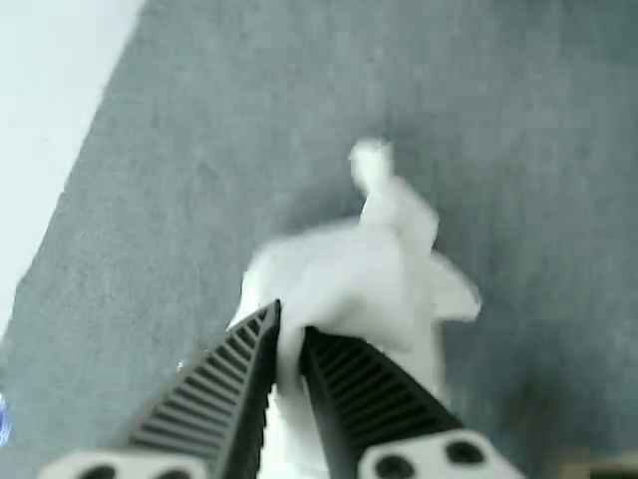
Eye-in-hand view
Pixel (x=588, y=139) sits 267 millimeters from the camera.
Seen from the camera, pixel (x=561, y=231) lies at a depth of 265 millimeters.
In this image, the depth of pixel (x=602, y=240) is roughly 255 millimeters.
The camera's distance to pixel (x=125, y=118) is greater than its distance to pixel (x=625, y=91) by 190 millimeters.
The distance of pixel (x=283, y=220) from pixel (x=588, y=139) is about 209 millimeters.
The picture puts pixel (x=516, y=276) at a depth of 271 millimeters.
